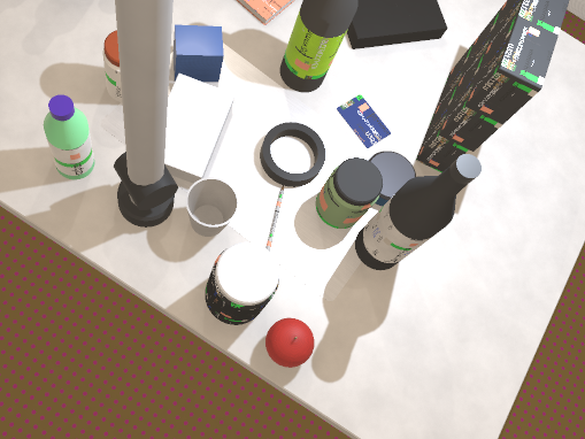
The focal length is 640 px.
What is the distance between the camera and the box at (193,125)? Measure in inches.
38 inches
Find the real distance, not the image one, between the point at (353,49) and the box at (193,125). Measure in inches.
13 inches
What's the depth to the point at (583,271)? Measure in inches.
83 inches
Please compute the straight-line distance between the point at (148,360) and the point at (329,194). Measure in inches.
39 inches
